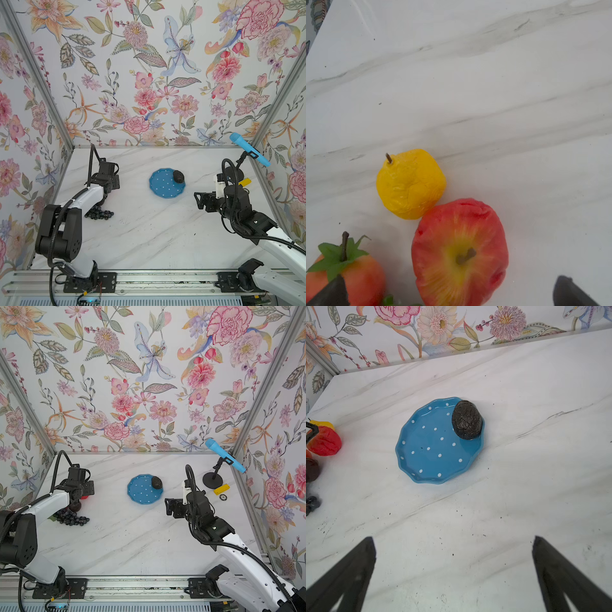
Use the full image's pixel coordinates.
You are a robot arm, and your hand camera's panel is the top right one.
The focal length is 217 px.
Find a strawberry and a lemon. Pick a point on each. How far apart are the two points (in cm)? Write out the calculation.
Strawberry: at (363, 279), depth ≈ 15.7 cm
Lemon: at (410, 185), depth ≈ 16.1 cm
Offset across the image ≈ 7.2 cm
Depth offset = 16.1 − 15.7 = 0.4 cm
Straight-line distance = √(offset across the image² + depth offset²) = √(7.2² + 0.4²) = 7.2 cm
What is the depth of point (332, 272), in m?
0.152
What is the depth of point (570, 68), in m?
0.214
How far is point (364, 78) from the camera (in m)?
0.254
